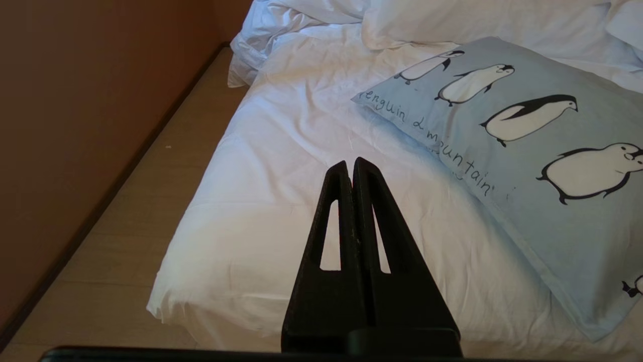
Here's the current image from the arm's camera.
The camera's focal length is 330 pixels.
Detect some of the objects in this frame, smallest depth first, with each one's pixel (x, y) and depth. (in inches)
1. blue penguin pillow: [552, 150]; 16.9 in
2. white blanket: [227, 274]; 18.8 in
3. white pillow: [575, 29]; 33.6 in

